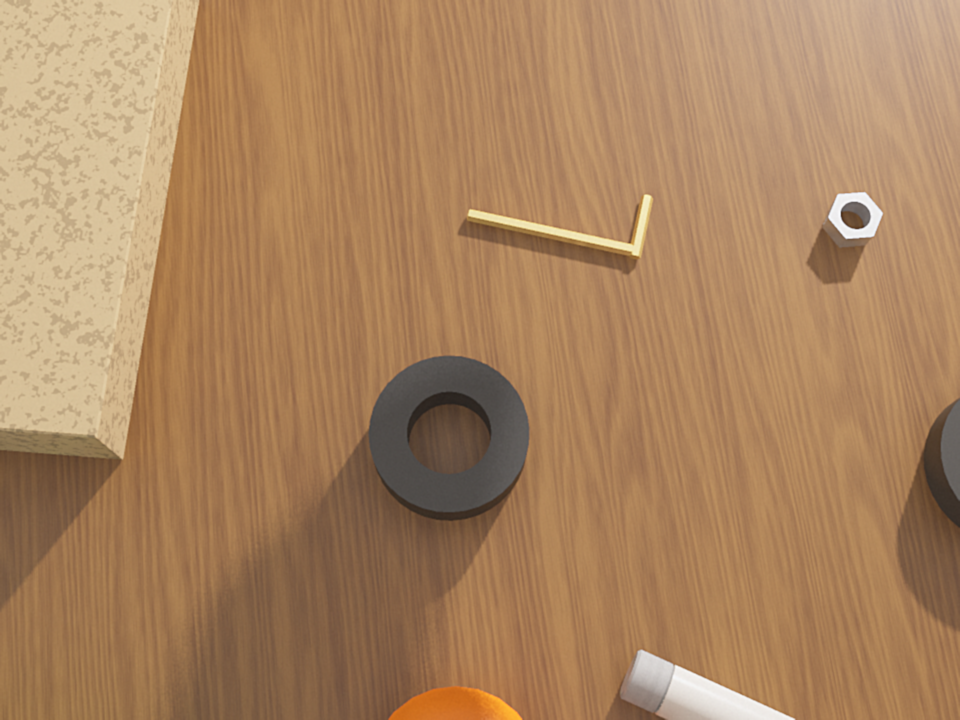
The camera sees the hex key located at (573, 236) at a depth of 51.6 cm.
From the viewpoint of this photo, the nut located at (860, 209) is 52.1 cm away.
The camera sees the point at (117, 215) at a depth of 48.1 cm.
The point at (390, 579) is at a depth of 47.9 cm.
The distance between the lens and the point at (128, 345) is 48.6 cm.
